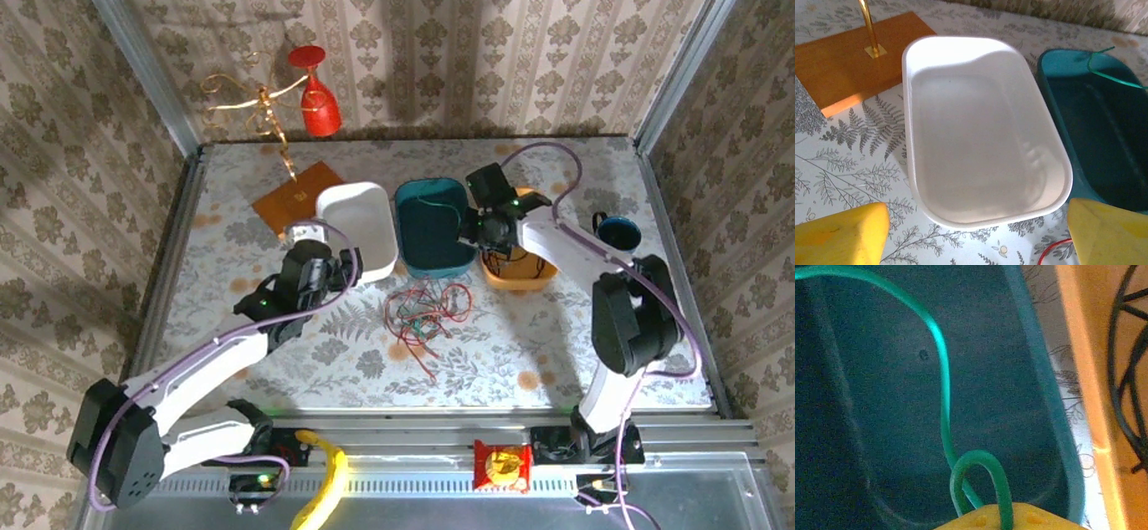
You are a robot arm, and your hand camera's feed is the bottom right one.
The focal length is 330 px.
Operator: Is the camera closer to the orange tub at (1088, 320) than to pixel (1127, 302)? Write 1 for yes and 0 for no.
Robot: 1
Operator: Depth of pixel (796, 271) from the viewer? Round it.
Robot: approx. 23 cm
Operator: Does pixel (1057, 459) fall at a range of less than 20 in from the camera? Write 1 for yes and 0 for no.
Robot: 1
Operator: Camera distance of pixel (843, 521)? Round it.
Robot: approx. 21 cm
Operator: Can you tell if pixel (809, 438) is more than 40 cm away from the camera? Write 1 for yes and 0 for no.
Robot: 0
